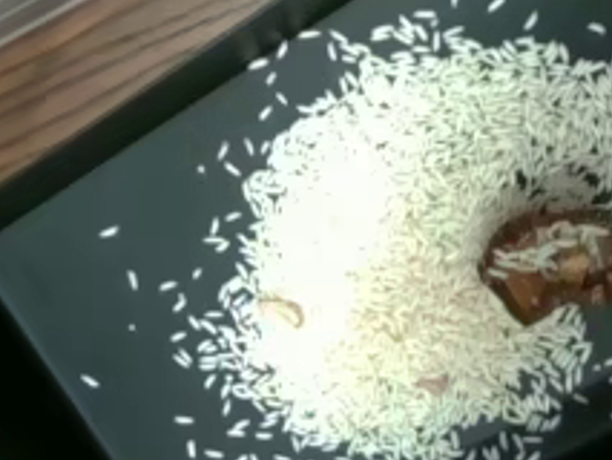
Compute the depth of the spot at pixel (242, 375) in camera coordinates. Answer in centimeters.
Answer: About 32.8 cm
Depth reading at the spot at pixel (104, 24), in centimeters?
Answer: About 30.9 cm
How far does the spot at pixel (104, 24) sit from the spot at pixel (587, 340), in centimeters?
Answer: About 19.0 cm
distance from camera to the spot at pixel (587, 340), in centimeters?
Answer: About 30.5 cm
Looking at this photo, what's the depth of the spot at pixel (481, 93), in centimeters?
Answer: About 29.1 cm
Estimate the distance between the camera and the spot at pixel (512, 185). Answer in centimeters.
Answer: About 29.6 cm
